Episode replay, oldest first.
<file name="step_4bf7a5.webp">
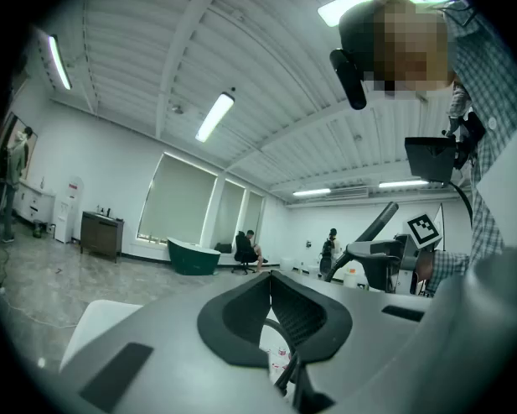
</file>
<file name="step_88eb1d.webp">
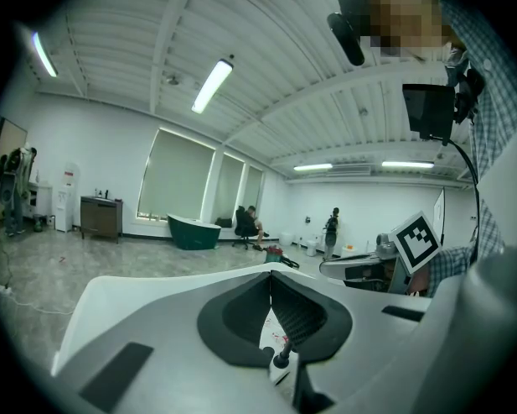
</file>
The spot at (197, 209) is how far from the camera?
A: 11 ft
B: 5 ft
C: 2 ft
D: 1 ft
A
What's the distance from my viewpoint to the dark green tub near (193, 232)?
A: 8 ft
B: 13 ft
A
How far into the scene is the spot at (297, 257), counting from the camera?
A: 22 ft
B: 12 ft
B
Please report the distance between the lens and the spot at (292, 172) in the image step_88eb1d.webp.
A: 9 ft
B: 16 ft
B
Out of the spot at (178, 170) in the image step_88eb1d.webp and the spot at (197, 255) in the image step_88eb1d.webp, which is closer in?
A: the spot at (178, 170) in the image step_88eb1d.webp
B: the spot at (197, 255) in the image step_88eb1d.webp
B
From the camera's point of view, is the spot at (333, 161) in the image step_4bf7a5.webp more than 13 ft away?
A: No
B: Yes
A
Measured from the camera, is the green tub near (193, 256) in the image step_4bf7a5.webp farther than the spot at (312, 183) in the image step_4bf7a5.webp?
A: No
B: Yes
A
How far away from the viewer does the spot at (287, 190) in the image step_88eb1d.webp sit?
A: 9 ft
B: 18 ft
B
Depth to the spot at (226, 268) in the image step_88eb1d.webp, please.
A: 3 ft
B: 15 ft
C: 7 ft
C
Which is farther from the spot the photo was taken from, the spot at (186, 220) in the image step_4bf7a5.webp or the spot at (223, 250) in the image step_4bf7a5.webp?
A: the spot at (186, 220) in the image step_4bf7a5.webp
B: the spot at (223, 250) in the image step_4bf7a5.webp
B
